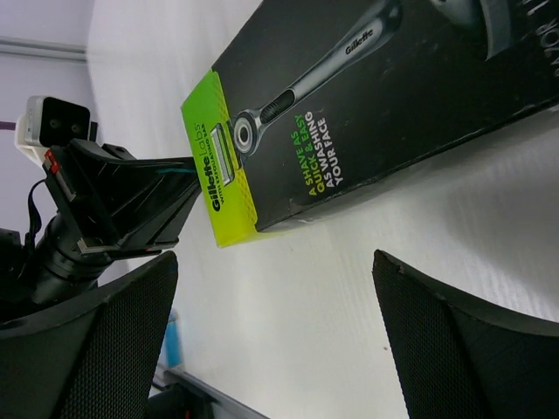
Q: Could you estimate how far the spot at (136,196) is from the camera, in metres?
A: 0.243 metres or so.
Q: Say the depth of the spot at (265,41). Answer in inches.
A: 6.5 inches from the camera.
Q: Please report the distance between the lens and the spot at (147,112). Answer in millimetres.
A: Roughly 493 millimetres.
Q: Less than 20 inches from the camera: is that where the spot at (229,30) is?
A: Yes
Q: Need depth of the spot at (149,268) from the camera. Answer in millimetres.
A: Close to 120 millimetres.
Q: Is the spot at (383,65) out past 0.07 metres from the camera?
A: Yes
